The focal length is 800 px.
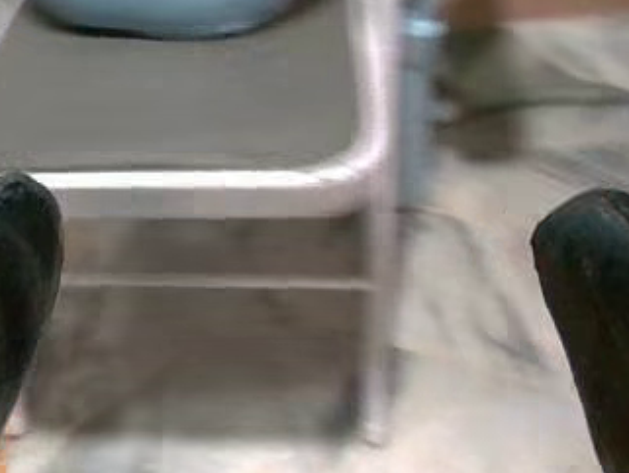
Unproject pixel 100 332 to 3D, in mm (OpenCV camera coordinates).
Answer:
(-266, 119, 972)

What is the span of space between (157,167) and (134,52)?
16.8cm

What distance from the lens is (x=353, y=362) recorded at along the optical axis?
959 millimetres

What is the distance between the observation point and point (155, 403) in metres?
0.918

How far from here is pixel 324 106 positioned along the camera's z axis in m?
0.669

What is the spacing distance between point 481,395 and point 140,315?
16.35 inches

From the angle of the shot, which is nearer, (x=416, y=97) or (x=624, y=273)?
(x=624, y=273)

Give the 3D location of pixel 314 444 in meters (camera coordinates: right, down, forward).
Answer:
(-0.003, 0.227, 0.899)

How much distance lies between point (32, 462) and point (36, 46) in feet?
1.508

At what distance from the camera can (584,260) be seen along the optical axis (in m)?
0.096

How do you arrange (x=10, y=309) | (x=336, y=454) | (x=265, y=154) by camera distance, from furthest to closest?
(x=336, y=454) → (x=265, y=154) → (x=10, y=309)

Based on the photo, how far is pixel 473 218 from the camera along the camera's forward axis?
110.2cm

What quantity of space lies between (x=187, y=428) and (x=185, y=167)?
0.395 metres

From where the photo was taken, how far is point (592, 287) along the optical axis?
0.094 meters

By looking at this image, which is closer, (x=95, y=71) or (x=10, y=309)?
(x=10, y=309)

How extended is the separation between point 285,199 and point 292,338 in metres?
0.389

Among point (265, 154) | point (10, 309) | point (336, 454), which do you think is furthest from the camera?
point (336, 454)

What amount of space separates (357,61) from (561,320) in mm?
634

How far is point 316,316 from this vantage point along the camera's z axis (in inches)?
39.17

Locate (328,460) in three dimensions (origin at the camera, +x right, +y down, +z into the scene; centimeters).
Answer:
(1.1, 24.1, 88.9)

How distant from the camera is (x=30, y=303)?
3.64 inches

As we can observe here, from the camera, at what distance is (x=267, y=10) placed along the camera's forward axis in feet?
2.438
